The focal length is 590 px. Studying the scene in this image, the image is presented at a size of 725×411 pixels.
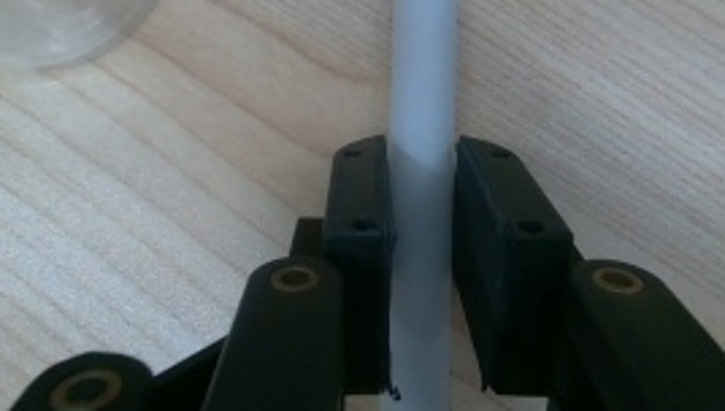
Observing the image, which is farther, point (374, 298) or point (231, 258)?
point (231, 258)

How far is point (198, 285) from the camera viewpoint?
11.4 cm

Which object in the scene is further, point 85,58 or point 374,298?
point 85,58

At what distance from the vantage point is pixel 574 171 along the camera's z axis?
4.48 inches

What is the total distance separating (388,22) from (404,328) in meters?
0.059

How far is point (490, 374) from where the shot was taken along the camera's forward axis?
8.0cm

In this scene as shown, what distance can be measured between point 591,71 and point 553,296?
0.058 metres

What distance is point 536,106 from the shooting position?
0.373 feet

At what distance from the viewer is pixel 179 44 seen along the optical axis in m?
0.113

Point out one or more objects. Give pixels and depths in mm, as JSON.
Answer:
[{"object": "thin white straw", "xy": [420, 12], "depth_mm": 90}]

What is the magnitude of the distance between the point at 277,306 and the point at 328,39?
0.064 meters

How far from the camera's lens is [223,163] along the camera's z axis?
11.4 centimetres

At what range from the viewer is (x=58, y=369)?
0.202 ft

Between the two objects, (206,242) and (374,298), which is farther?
(206,242)

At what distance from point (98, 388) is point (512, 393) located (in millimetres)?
52

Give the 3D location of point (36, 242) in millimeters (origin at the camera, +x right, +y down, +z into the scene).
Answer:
(-63, 7, 113)

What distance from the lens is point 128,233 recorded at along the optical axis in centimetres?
11.3

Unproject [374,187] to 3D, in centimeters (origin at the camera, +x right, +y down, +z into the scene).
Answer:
(0.2, -0.3, 8.3)
